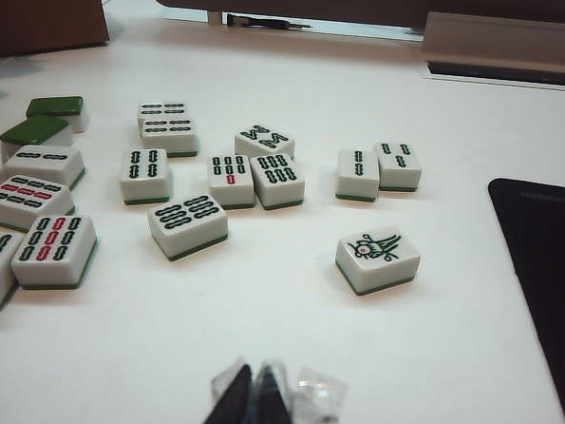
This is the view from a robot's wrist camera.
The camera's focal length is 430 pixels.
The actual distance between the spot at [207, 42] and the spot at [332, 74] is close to 19.8 cm.
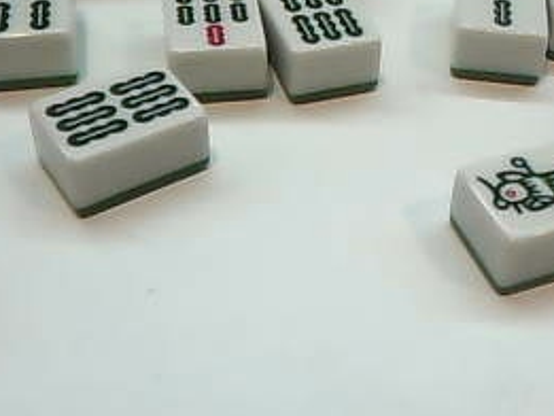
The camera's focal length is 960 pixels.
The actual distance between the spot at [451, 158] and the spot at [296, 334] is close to 8.6 cm.
